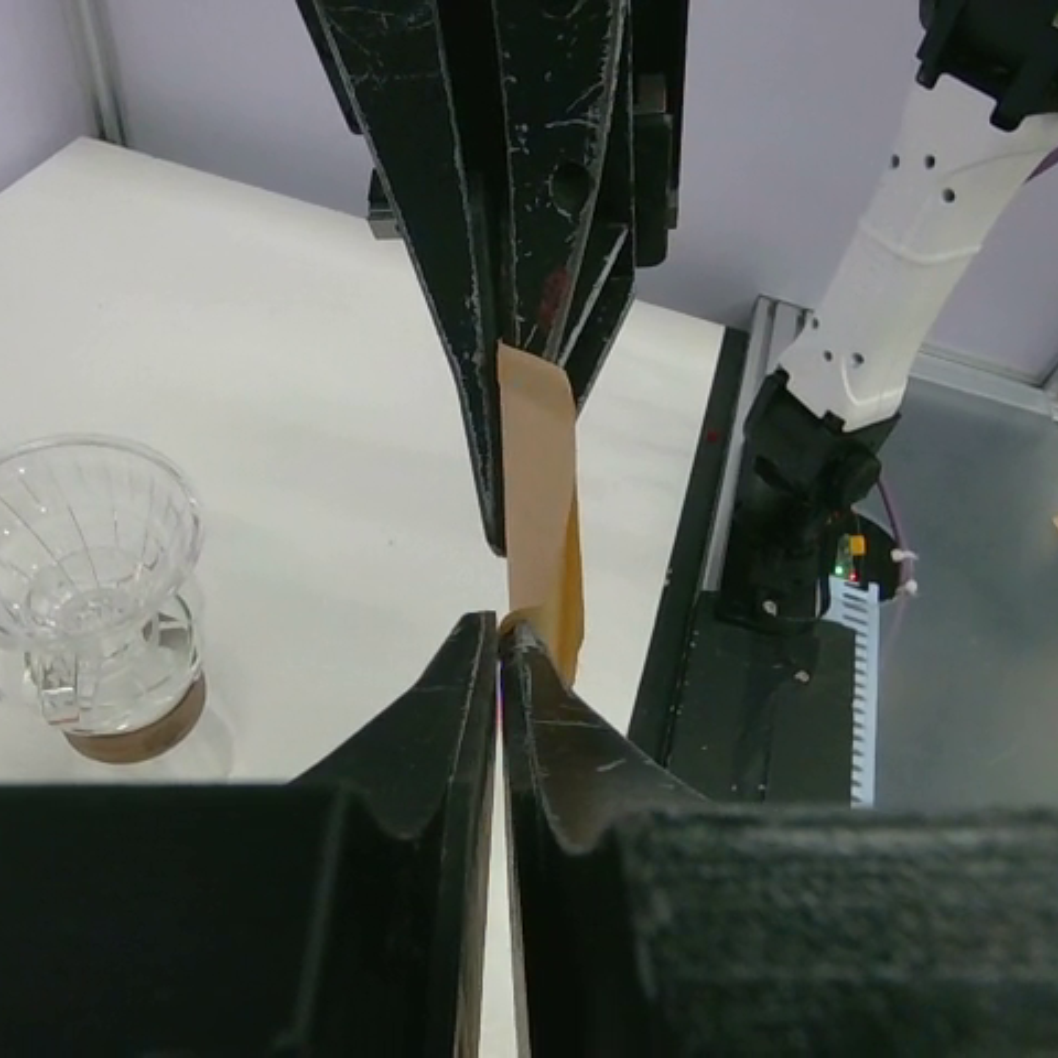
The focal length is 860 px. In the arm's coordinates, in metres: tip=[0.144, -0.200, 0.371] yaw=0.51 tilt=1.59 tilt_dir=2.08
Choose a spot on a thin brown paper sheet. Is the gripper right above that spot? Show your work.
Thin brown paper sheet: pixel (538, 408)
Going straight down, the gripper lands at: (425, 1047)
Error right in the picture ≈ 0.008 m
Error up in the picture ≈ 0.049 m
Picture right, in the arm's axes = (cos(yaw), sin(yaw)) = (cos(0.51), sin(0.51)) = (0.873, 0.488)
Picture up, in the arm's axes = (-sin(yaw), cos(yaw)) = (-0.488, 0.873)
Move = error right * picture right + error up * picture up = 0.008 * (0.873, 0.488) + 0.049 * (-0.488, 0.873) = (-0.017, 0.047) m
Target = tip + move = (0.144, -0.200) + (-0.017, 0.047) = (0.127, -0.153) m
Distance to move = sqrt((-0.017)^2 + 0.047^2) = 0.050 m
Lined up (within 0.02 m)? 0.050 >= 0.02, so no
